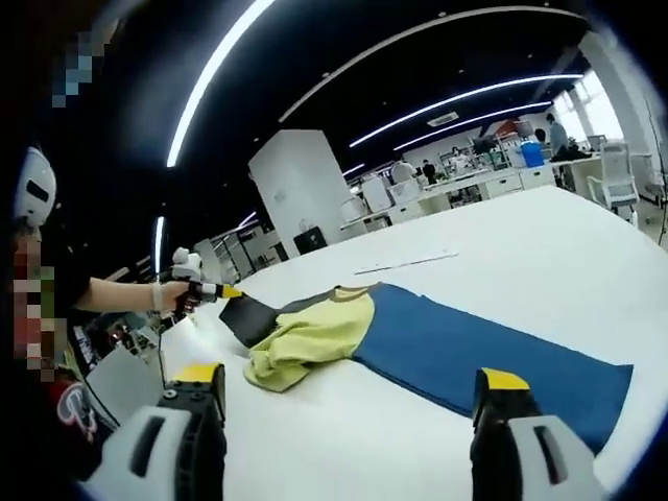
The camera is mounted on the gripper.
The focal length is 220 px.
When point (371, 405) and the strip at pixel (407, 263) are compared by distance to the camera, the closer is point (371, 405).
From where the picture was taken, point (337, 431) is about 0.161 meters away.
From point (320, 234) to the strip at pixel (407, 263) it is 2.560 meters.
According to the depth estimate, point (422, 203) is 2.350 meters from the camera.
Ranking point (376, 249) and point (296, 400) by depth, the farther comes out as point (376, 249).
